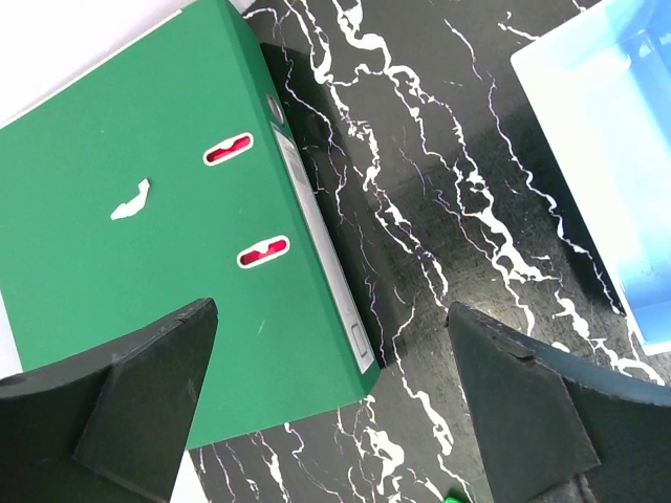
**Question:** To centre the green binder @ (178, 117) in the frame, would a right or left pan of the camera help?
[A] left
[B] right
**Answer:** A

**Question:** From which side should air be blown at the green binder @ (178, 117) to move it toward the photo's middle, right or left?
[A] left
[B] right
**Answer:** A

